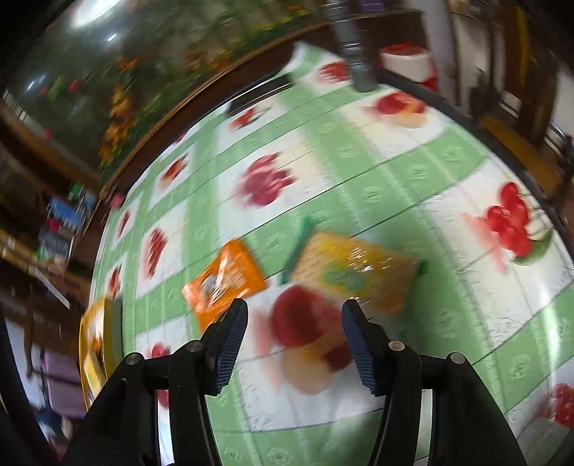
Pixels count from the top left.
How much distance lies between the spot at pixel (285, 198) and the spot at pixel (156, 104), point to point? [cm] A rough figure will do. Say it as you would aloud. Answer: one hundred twenty-five centimetres
Guess how far the spot at pixel (285, 198) is from the lens. [cm] A rough figure will do. Say it as you would aloud. Answer: twenty-three centimetres
Seen from the camera, which is farther off, the spot at pixel (272, 153) or the spot at pixel (156, 104)? Answer: the spot at pixel (156, 104)
What's the distance from my viewpoint to the spot at pixel (404, 313)? [cm] A rough figure will do. Say it as you would aloud. Answer: fourteen centimetres
How far would I have to move to get from the spot at pixel (272, 153) to the spot at pixel (416, 100) in a straight line? [cm] A rough figure will do. Say it as you would aloud. Answer: twenty-one centimetres
Who's farther from the camera here, the spot at pixel (416, 100) or the spot at pixel (126, 215)? Answer: the spot at pixel (126, 215)
How far away from the viewer does the spot at pixel (383, 161) sit? [cm] A rough figure will do. Say it as you would aloud. Answer: nineteen centimetres
